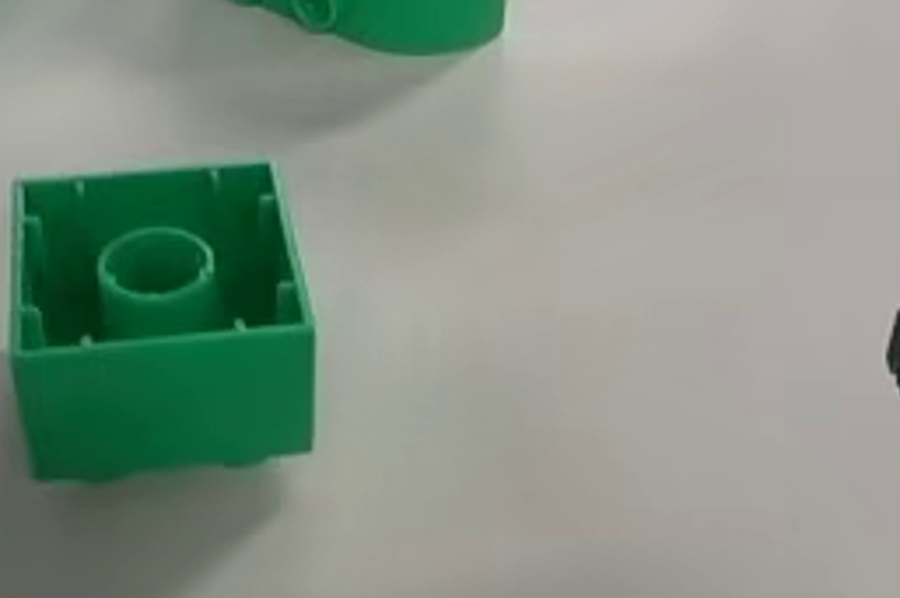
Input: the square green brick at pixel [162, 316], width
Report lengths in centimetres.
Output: Approx. 3.1 cm
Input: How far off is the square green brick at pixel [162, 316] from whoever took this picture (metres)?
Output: Approx. 0.150 m
